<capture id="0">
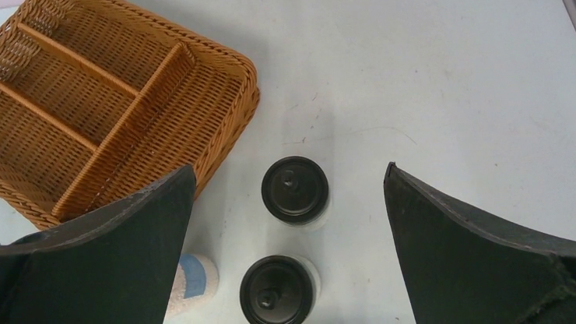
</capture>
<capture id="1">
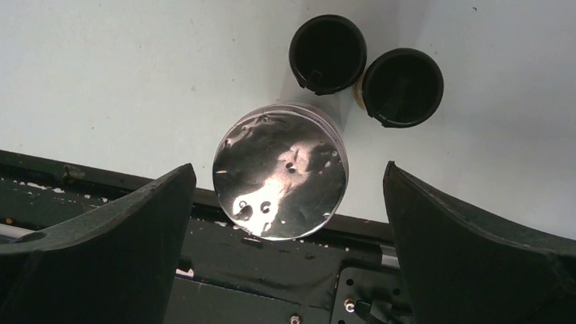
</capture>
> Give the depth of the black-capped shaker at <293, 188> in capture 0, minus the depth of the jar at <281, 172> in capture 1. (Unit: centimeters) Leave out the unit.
16.0
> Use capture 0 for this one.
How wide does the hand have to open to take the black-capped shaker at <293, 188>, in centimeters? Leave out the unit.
6.1
